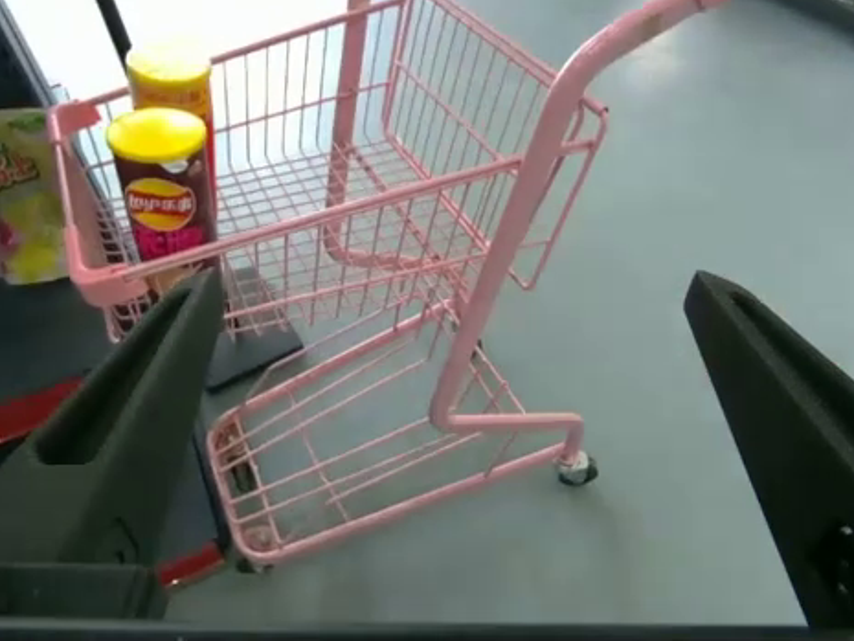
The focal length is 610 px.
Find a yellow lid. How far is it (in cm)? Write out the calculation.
Pixel: (153, 134)
Edge pixels: (107, 134), (204, 134)
Span in the image = 204 − 107 = 97 px
True span ≈ 6.7 cm
Depth = focal length × true span / span in the image = 610 × 6.7 / 97 = 42.1 cm
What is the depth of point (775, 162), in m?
1.807
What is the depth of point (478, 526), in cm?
110.4
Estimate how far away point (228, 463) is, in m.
1.060
